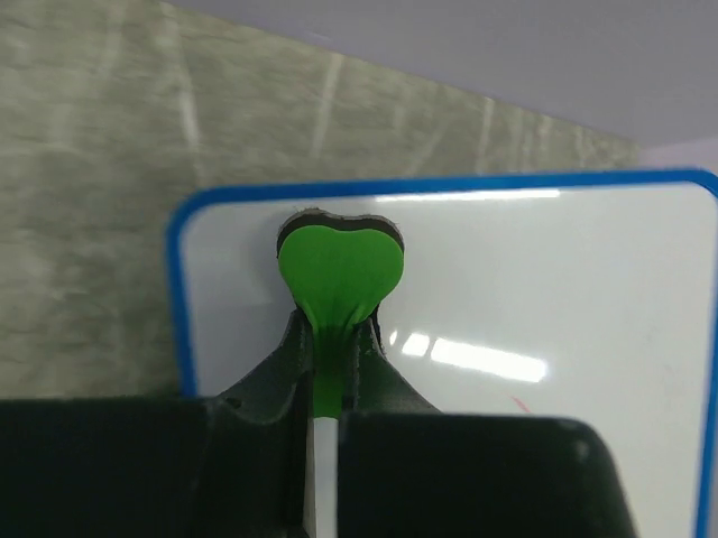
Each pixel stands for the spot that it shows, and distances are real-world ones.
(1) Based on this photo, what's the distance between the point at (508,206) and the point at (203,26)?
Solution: About 15.3 cm
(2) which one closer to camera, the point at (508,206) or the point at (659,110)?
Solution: The point at (508,206)
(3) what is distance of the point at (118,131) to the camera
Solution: About 17.3 cm
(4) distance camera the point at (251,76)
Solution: About 20.8 cm
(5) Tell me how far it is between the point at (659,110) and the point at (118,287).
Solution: About 47.4 cm
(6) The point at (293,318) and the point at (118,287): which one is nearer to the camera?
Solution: The point at (293,318)
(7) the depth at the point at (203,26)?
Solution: About 19.3 cm
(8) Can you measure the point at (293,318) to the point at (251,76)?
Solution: About 13.8 cm
